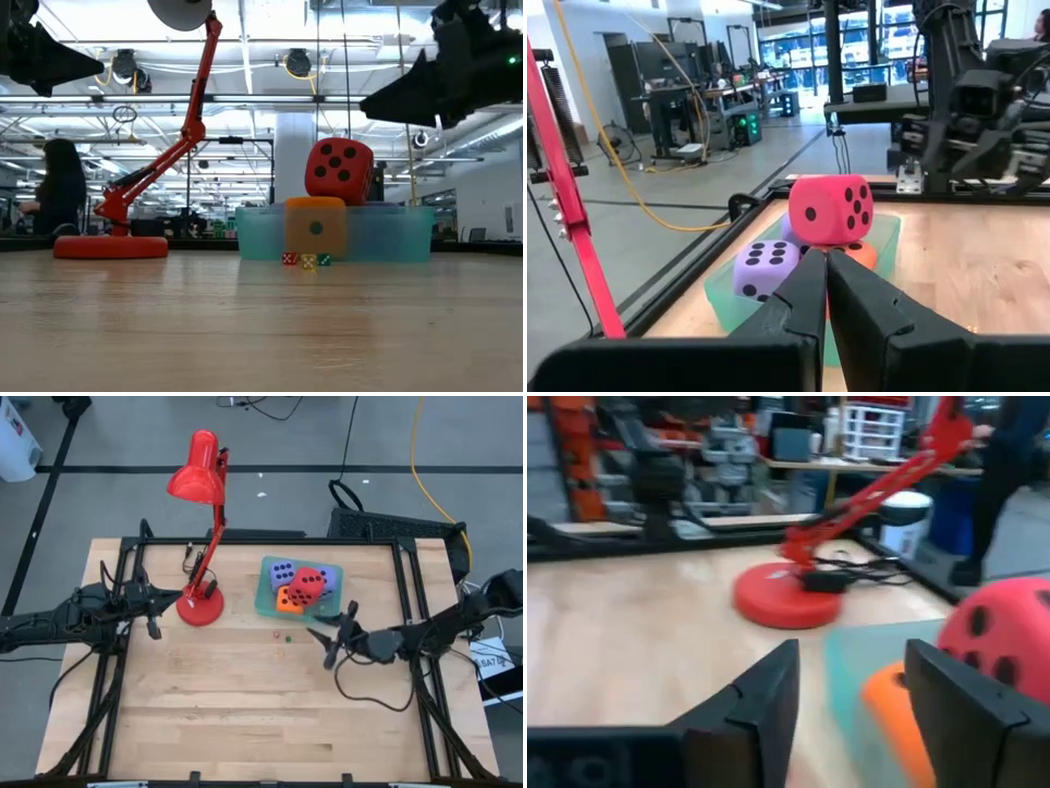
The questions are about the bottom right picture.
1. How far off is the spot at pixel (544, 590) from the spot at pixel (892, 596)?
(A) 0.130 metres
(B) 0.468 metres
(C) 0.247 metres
B
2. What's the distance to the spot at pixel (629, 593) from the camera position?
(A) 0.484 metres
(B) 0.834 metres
A
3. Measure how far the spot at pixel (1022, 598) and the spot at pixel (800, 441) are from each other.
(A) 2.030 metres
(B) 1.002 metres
A
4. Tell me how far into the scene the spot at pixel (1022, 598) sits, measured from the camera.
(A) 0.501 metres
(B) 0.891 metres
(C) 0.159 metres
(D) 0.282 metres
C
